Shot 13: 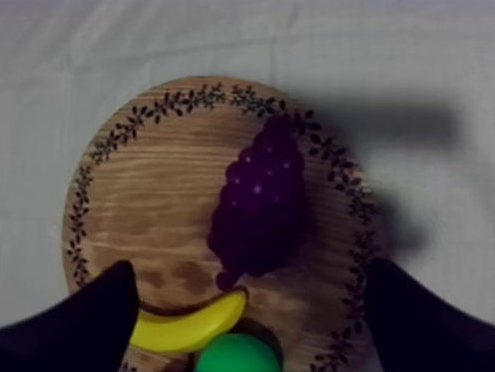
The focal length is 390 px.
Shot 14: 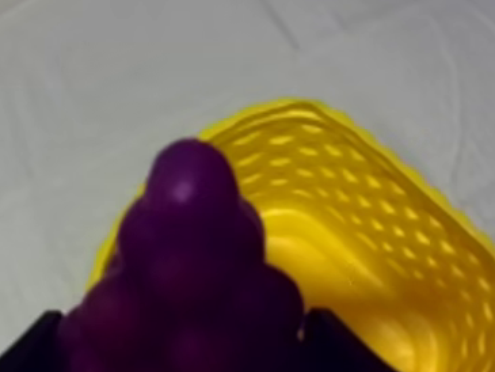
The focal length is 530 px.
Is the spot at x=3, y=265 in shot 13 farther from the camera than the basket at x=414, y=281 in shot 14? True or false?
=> True.
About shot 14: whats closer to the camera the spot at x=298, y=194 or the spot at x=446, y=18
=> The spot at x=298, y=194.
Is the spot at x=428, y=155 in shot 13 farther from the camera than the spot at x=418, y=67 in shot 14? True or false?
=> False.
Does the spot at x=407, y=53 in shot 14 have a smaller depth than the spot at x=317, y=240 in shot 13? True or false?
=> False.
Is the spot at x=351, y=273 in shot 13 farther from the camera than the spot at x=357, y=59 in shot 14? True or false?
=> False.
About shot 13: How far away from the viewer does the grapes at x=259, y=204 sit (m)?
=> 0.257 metres.
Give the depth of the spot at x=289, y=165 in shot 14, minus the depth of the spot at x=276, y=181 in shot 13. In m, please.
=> 0.076 metres.
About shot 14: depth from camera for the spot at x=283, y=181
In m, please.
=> 0.351 metres.
